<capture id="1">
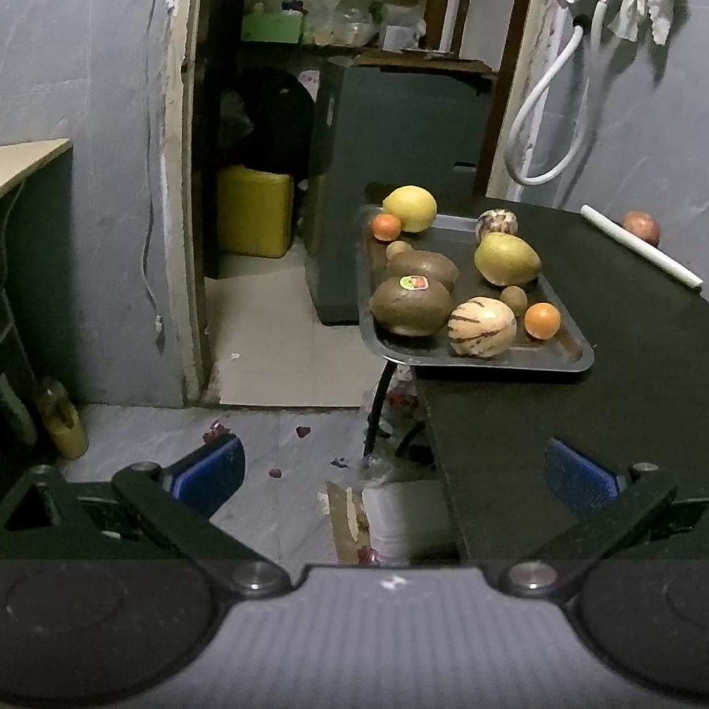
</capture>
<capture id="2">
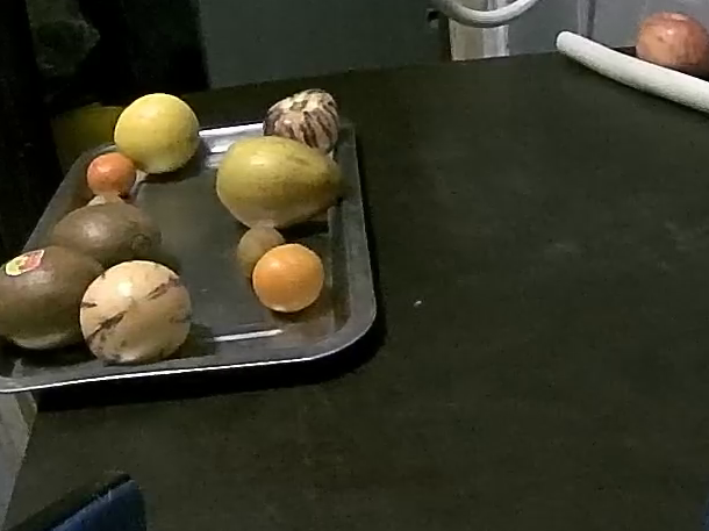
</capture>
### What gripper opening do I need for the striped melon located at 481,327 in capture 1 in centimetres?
The breadth of the striped melon located at 481,327 in capture 1 is about 5.5 cm.

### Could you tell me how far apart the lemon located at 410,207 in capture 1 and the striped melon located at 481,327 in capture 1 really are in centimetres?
Straight-line distance, the lemon located at 410,207 in capture 1 to the striped melon located at 481,327 in capture 1: 23.2 cm.

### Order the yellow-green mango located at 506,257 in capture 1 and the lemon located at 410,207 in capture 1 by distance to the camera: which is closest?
Between the yellow-green mango located at 506,257 in capture 1 and the lemon located at 410,207 in capture 1, the one closer to the camera is the yellow-green mango.

